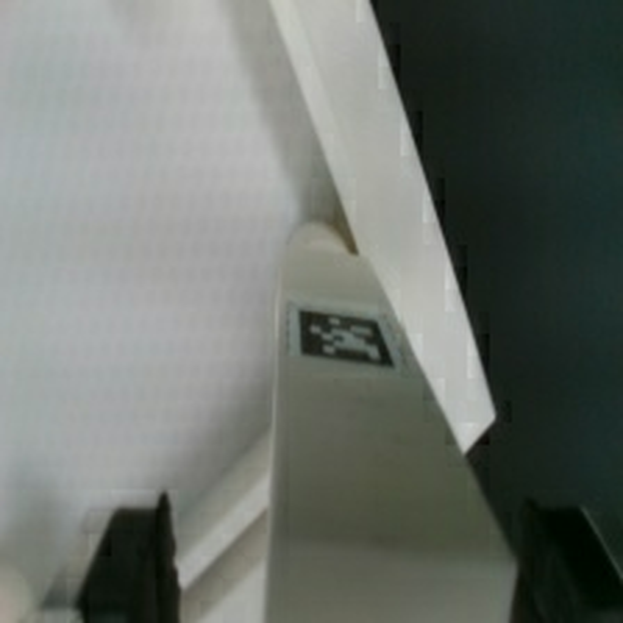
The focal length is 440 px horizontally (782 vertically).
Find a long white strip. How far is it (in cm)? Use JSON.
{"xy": [335, 51], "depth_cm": 14.1}
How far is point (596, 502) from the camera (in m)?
0.21
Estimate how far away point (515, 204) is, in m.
0.18
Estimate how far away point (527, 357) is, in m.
0.19
